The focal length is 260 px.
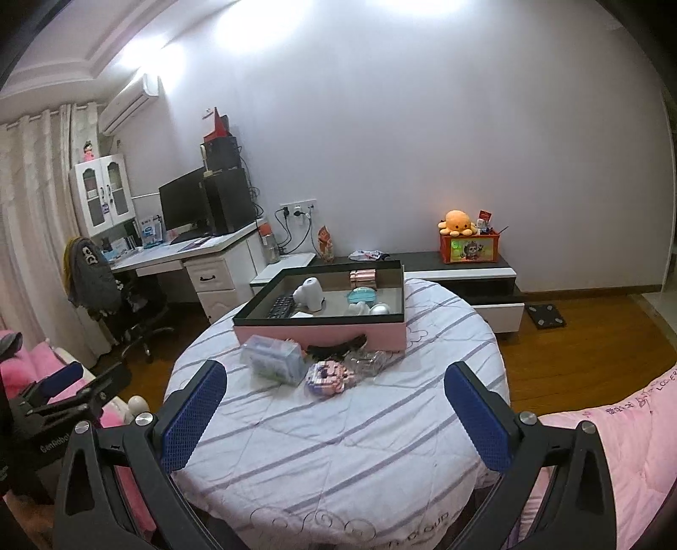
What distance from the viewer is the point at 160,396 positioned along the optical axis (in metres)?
1.276

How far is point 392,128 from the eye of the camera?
1.258 m

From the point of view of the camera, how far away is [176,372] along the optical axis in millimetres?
402

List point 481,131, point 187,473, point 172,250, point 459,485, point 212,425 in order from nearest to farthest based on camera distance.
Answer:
point 459,485
point 187,473
point 212,425
point 481,131
point 172,250

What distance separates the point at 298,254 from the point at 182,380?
55.76 inches

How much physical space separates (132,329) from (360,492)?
82.08 inches

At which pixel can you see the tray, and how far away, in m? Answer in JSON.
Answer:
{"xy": [322, 329], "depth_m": 0.379}

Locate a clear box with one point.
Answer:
[275, 358]

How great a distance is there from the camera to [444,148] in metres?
1.243

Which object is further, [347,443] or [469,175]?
[469,175]

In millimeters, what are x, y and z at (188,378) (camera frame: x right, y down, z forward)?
(-253, 154, 386)

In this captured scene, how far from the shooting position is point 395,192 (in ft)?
4.701

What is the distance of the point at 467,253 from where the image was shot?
50.55 inches

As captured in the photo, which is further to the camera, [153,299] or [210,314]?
[153,299]

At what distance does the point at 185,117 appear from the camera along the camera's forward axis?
55.95 inches

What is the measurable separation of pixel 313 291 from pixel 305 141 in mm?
1269

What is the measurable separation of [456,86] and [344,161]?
85.2 cm

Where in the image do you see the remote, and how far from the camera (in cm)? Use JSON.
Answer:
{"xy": [282, 307], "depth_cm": 52.1}

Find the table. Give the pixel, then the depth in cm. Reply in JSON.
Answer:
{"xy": [339, 444], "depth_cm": 25.4}

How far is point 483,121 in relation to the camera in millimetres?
1092

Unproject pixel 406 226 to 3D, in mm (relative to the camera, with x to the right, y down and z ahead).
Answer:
(443, -387, 1512)
